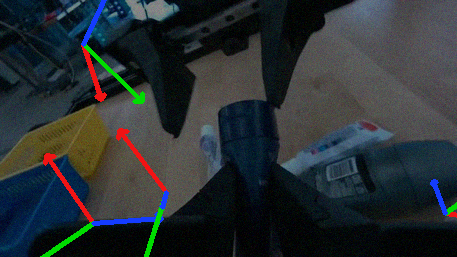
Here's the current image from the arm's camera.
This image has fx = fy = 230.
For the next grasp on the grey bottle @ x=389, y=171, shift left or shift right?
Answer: To center on the grey bottle @ x=389, y=171, the arm must translate right.
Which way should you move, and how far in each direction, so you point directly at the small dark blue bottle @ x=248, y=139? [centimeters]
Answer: The alignment correction needed for the small dark blue bottle @ x=248, y=139 in the gripper frame is 0.2 centimetres left and 1.7 centimetres up.
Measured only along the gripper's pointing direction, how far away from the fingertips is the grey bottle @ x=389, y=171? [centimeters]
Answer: Measured along the approach axis, the fingertips are short of the grey bottle @ x=389, y=171 by 3.6 centimetres.
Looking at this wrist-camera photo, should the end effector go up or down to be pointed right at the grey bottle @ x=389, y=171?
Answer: In the camera picture, the vertical way to aim at the grey bottle @ x=389, y=171 is down.
